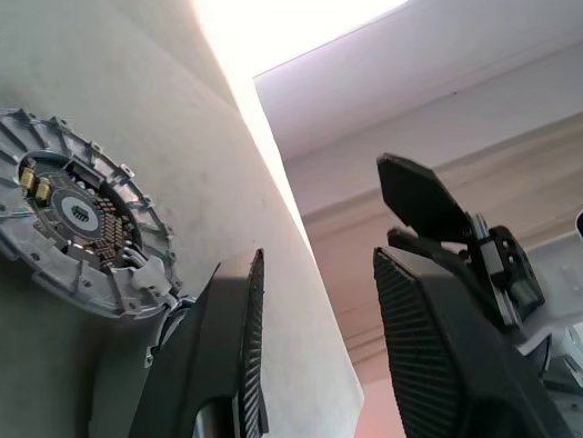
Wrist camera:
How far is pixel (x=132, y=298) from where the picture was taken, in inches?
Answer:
About 5.9 inches
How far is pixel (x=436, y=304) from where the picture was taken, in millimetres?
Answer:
About 74 millimetres
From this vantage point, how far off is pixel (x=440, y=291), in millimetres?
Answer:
About 77 millimetres
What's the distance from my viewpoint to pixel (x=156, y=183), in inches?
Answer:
About 10.8 inches
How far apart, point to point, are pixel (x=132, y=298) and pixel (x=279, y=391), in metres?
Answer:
About 0.238 metres
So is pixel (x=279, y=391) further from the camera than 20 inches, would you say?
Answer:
No
